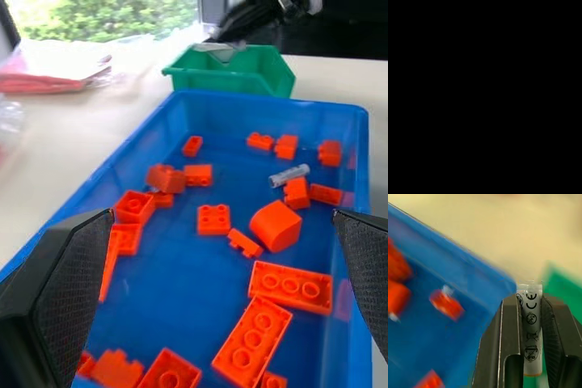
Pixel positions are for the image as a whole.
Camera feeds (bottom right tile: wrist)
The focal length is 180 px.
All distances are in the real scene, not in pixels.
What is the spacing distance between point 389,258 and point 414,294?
0.167ft

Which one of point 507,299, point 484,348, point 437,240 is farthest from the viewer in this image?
point 437,240

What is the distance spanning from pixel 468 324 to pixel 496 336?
14.7 centimetres

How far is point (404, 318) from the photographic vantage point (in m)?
0.209

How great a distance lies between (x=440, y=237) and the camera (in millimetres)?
199

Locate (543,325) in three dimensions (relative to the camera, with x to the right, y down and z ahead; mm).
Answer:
(26, 16, 80)

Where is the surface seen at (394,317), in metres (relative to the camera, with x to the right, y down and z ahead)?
(-0.098, 0.028, 0.207)

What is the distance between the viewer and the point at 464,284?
0.222m

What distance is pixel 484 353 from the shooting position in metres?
0.060

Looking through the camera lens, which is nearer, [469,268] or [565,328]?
[565,328]

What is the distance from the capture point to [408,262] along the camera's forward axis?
9.10 inches

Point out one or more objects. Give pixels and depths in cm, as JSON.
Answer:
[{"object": "battery", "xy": [530, 330], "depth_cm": 9.0}]

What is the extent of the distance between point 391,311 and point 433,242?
0.285 feet

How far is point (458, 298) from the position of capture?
22.0cm

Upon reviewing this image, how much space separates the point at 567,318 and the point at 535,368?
0.041 m

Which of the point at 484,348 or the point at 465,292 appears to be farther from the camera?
the point at 465,292

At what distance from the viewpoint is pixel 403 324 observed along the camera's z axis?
0.676 ft

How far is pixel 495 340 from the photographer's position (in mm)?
62
